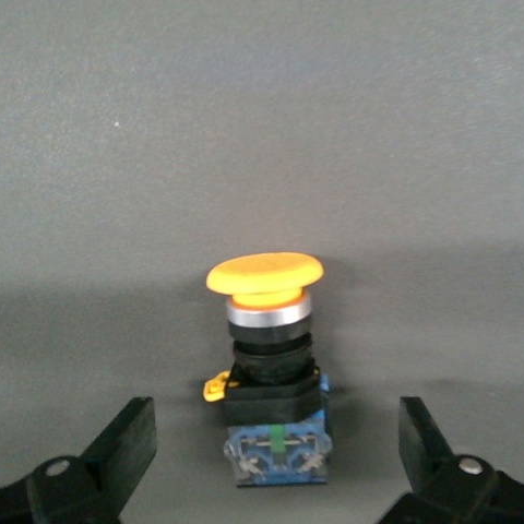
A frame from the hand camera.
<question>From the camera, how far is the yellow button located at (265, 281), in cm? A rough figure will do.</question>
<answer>roughly 14 cm</answer>
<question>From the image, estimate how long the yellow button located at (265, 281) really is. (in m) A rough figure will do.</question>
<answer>roughly 0.04 m</answer>
